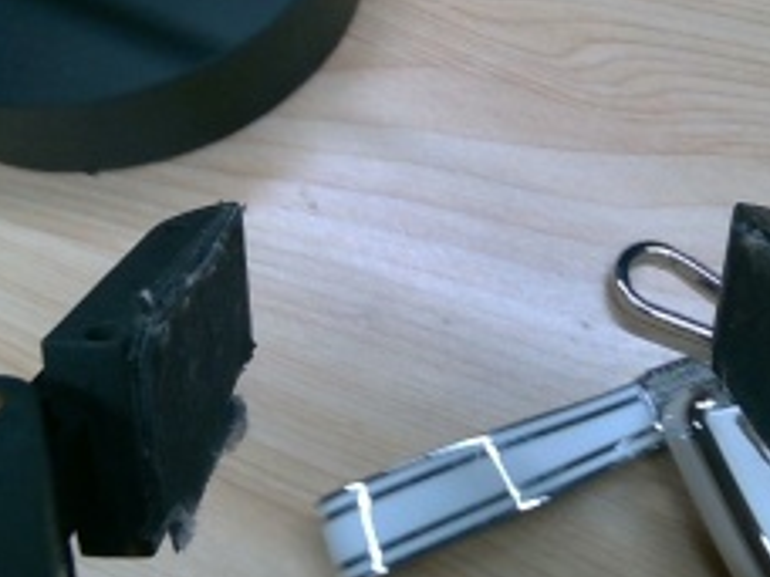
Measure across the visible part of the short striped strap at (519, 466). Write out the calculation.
Actual size ~ 1.6 cm
Edge pixels: (503, 426), (535, 507)
Apparent size = sqrt((535 - 503)**2 + (507 - 426)**2) = 87 px
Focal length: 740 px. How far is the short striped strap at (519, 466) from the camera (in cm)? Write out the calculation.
Depth = focal length * actual size / apparent size = 740 * 1.6 / 87 = 13.6 cm
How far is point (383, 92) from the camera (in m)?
0.206
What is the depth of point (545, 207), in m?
0.189
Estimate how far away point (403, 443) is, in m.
0.162
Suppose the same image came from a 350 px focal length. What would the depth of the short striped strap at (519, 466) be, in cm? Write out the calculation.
Depth = focal length * actual size / apparent size = 350 * 1.6 / 87 = 6.4 cm
